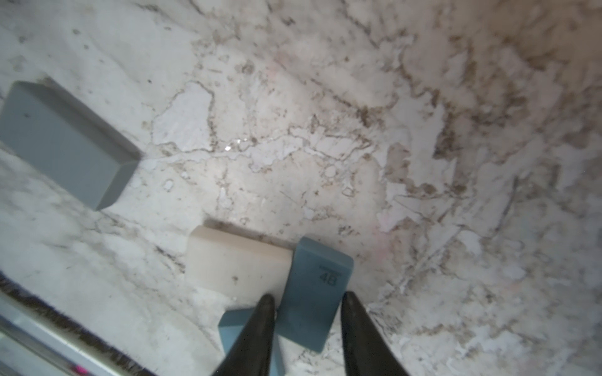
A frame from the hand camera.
Check whether the width of the white eraser at (239, 267) is under 50 mm. Answer in JSON.
Answer: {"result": true}
width of the blue-grey eraser at (323, 268)? I need it in mm. Answer in JSON.
Answer: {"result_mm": 24}
Determine the length of the blue-grey eraser at (323, 268). I need it in mm. Answer in JSON.
Answer: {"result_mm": 45}
How far away does the grey eraser at (55, 133) sit from the point where this was shot? I need it in mm. Answer in JSON.
Answer: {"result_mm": 79}
What would a ruler say the white eraser at (239, 267) is, lengthwise? I need it in mm. Answer in JSON.
Answer: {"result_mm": 45}
What's the camera's distance to the blue-grey eraser at (323, 268)? I need it in mm. Answer in JSON.
Answer: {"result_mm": 89}
